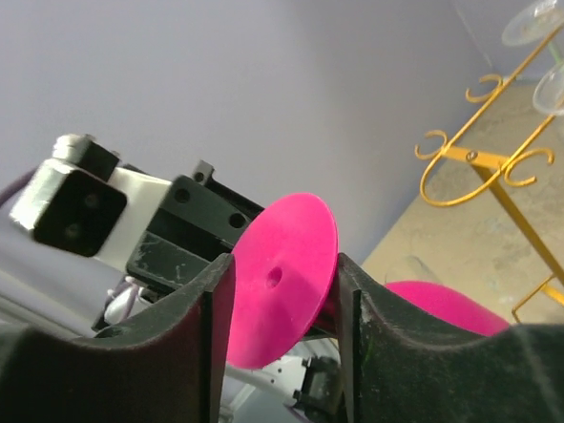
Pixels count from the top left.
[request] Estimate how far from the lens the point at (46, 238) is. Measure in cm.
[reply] approx. 18.5 cm
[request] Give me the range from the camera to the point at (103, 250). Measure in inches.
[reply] approx. 8.2 in
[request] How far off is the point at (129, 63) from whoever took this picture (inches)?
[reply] approx. 26.3 in
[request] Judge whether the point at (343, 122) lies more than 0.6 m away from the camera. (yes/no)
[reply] yes
